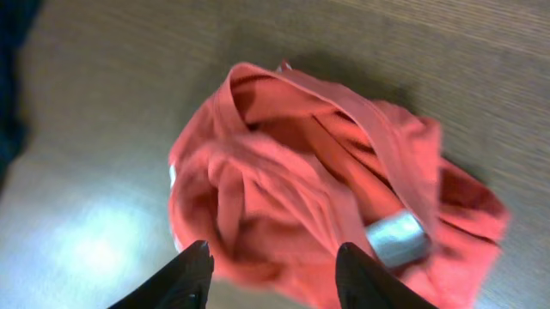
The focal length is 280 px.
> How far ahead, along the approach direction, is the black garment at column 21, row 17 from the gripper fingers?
29.3 centimeters.
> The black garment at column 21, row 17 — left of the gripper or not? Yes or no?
Yes.
